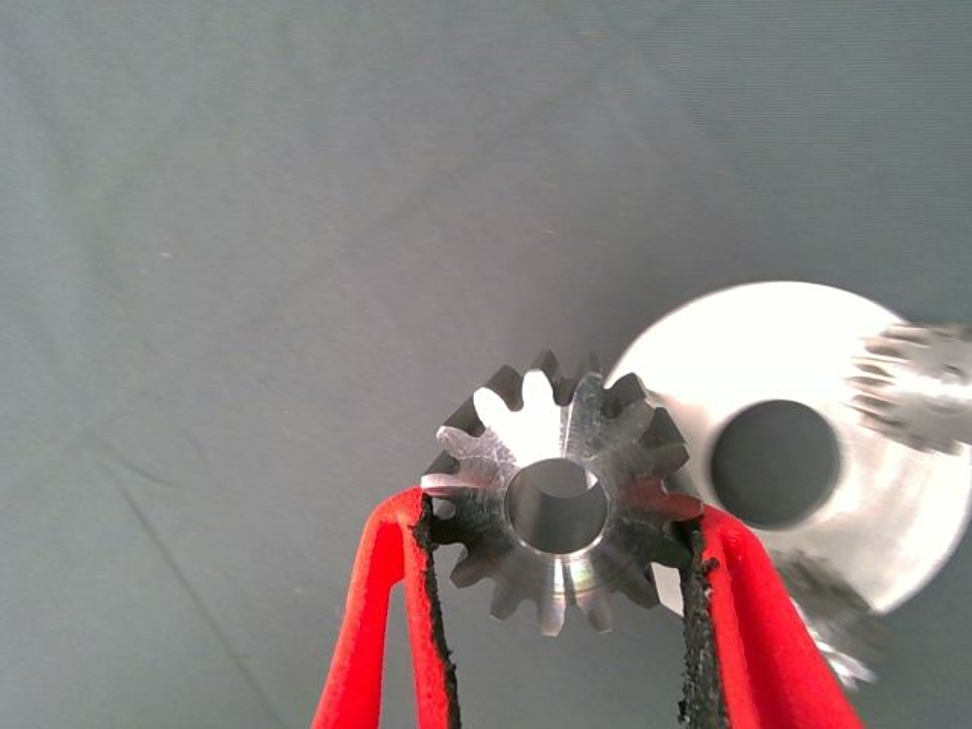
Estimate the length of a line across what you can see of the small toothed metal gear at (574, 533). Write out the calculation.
True span ≈ 4.3 cm
Endpoints: (514, 370), (609, 628)
Span in pixels = √((609 - 514)² + (628 - 370)²) = 275 px
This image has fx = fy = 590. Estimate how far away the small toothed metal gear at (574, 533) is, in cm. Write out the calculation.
Distance = focal length · true span / span in pixels = 590 · 4.3 / 275 = 9.2 cm
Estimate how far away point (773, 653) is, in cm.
6.7
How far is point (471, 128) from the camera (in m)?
0.22
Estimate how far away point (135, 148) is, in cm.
24.0
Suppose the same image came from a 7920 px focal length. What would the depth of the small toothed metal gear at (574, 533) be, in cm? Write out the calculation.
Distance = focal length · true span / span in pixels = 7920 · 4.3 / 275 = 123.8 cm
